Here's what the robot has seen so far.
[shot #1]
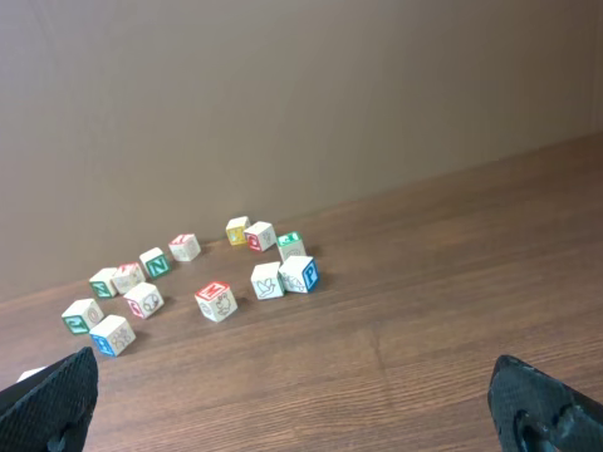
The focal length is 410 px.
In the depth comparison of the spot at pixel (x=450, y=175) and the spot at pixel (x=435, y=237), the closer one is the spot at pixel (x=435, y=237).
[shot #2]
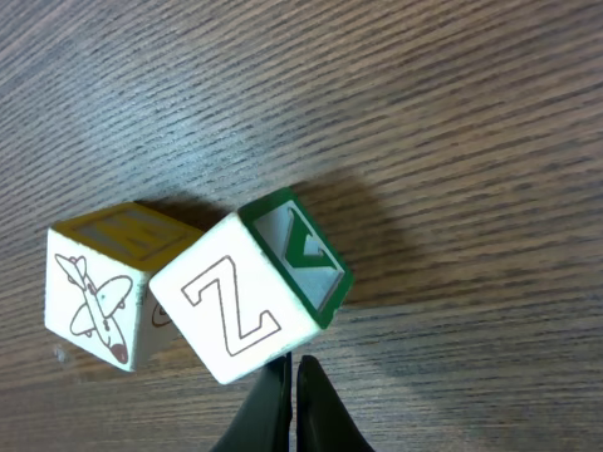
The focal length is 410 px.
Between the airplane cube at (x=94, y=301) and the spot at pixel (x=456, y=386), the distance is 94 mm.
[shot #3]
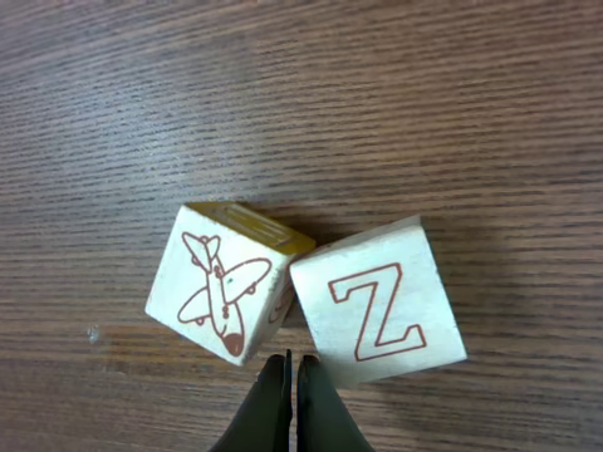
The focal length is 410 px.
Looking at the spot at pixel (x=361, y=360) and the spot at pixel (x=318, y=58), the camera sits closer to the spot at pixel (x=361, y=360).
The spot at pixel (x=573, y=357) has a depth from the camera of 105 mm.
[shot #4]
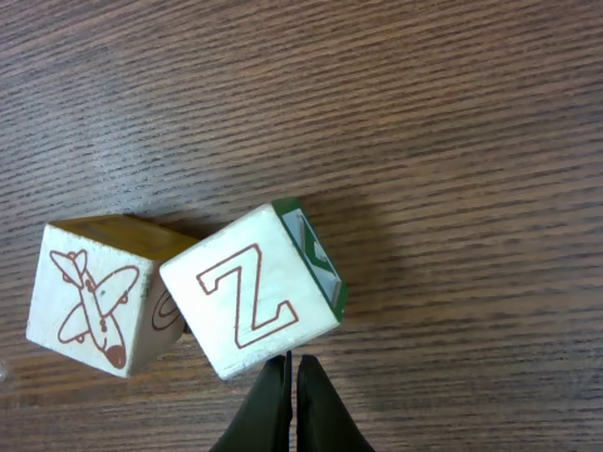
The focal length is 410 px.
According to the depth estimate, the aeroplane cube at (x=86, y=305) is 94 mm from the camera.
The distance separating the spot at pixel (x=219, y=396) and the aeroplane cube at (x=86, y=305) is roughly 51 mm.
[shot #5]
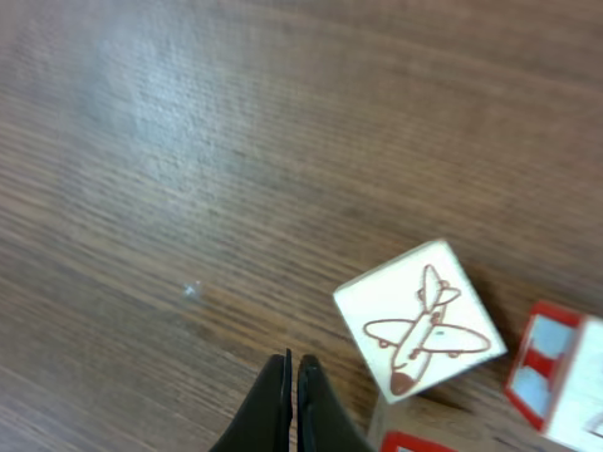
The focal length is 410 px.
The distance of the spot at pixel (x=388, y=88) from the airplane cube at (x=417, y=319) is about 74 mm.
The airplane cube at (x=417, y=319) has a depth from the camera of 96 mm.
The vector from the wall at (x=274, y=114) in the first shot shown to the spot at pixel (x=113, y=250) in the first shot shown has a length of 331 mm.
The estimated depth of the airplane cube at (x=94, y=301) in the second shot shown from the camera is 98 mm.
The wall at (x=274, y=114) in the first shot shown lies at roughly 574 mm from the camera.
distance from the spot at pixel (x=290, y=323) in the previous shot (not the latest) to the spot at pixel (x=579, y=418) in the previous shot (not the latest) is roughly 83 mm
